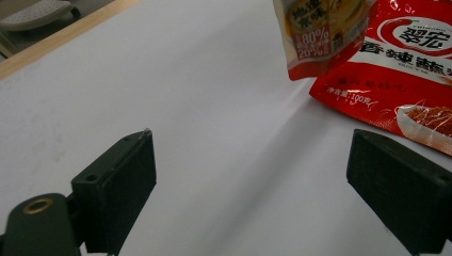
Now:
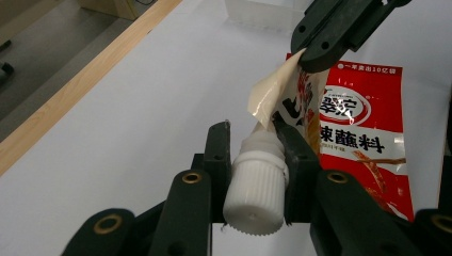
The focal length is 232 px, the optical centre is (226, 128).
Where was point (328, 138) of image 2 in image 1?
[408, 61]
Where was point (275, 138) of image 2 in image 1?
out of view
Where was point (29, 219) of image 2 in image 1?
[72, 83]
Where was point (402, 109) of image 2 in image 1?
out of view
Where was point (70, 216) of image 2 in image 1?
[110, 87]
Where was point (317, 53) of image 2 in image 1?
moved
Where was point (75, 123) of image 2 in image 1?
[131, 17]
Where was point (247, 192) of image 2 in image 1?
out of view
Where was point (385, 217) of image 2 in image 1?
on the gripper
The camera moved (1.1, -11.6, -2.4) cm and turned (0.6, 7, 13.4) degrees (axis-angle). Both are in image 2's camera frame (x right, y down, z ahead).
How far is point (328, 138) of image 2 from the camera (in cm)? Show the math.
Match in image 1: (408, 61)
Lens distortion: small
Corrected for the turn = (408, 61) rotated by (-0.6, -7, -13.4) degrees = (348, 35)
Parallax in y = 35 − 138 = -103 px
Pixels from centre = 35 − 128 = -93 px
Depth = (focal length × move down − pixels from centre × move ahead) / parallax = (232 × (-11.6) − (-93) × (-2.4)) / (-103) = (-2691.2 − 223.2) / (-103) = -2914.4 / (-103) = 28.3 cm
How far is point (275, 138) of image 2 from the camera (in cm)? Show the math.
Match in image 1: out of view, so can't triangulate
Estimated depth ≈ 9.4 cm
